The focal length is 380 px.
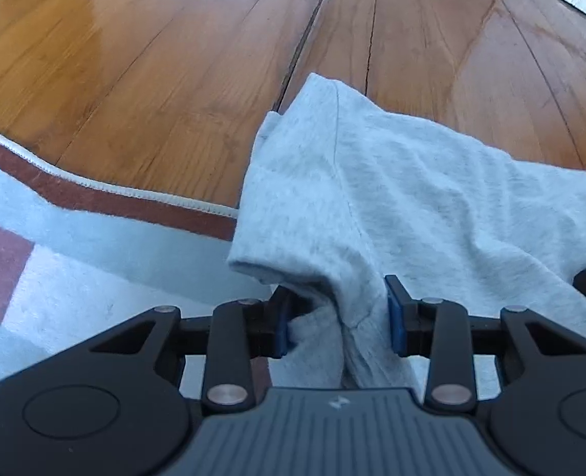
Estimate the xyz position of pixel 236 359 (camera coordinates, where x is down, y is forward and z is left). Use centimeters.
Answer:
(2.5, 7.7, 1.2)

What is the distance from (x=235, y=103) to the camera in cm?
30.6

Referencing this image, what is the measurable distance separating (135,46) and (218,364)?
359 millimetres

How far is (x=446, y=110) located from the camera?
35.4 cm

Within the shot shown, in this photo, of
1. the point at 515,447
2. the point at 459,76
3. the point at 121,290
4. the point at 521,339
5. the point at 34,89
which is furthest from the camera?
the point at 459,76

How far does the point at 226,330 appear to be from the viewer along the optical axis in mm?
89

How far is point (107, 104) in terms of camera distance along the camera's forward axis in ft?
0.927

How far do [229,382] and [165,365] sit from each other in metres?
0.018

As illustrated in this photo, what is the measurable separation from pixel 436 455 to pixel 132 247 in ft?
0.690

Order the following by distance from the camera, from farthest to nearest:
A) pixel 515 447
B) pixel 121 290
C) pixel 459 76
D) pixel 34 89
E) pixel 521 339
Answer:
pixel 459 76, pixel 34 89, pixel 121 290, pixel 521 339, pixel 515 447

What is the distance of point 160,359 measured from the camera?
0.076 metres

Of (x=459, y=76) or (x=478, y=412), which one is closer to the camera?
(x=478, y=412)

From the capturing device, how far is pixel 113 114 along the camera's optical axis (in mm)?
279

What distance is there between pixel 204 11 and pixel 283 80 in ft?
0.506

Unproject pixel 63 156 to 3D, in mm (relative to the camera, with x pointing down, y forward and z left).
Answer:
(-57, 250, 177)

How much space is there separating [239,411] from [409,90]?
14.56 inches

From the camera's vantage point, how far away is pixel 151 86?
0.301 metres

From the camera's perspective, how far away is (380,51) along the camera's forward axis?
38.8 centimetres

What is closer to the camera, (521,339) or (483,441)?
(483,441)

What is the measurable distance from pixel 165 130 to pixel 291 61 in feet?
0.492

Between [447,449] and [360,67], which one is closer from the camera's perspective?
[447,449]

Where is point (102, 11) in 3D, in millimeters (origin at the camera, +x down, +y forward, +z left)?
(-256, 352, 235)

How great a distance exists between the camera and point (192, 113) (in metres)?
0.292
